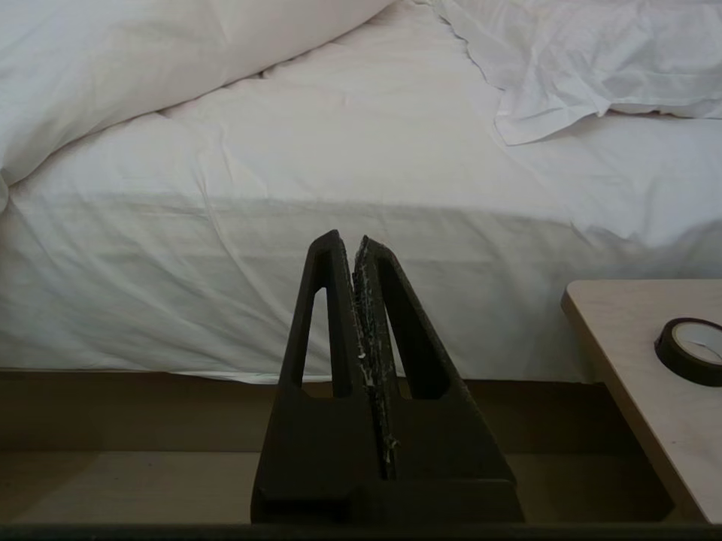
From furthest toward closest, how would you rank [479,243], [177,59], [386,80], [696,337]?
[386,80], [177,59], [479,243], [696,337]

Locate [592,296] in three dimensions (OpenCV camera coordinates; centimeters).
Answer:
(20.4, 2.3, 45.6)

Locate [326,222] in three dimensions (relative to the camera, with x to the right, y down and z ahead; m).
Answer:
(-0.035, -0.046, 0.475)

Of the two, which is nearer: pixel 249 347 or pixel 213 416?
pixel 249 347

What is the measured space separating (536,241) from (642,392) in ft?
0.522

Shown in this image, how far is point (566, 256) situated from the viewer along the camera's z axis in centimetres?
48.8

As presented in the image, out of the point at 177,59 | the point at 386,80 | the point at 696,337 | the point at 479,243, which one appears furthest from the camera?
the point at 386,80

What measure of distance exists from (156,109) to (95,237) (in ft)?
0.613

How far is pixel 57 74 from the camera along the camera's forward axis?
0.462 m

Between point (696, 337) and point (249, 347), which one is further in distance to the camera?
point (249, 347)

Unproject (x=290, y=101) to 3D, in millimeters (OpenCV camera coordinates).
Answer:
(-91, -214, 615)

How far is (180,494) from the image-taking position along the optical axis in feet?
2.401

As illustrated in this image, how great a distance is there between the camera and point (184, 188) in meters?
0.472

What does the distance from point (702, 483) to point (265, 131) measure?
1.593 feet

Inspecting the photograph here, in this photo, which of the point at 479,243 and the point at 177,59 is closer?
the point at 479,243

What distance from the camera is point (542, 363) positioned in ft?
1.860

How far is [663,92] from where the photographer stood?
21.66 inches

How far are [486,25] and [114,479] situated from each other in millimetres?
908

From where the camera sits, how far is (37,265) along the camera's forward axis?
1.582ft

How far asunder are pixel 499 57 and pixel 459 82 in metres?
0.063

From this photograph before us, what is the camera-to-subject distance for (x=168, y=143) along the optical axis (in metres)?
0.510

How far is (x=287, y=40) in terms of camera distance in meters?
0.737

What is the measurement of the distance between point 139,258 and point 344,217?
0.702ft
